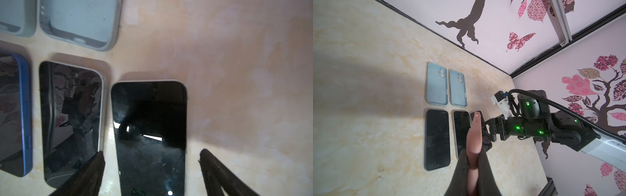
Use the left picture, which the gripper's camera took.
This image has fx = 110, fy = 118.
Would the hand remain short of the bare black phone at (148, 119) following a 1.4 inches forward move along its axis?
No.
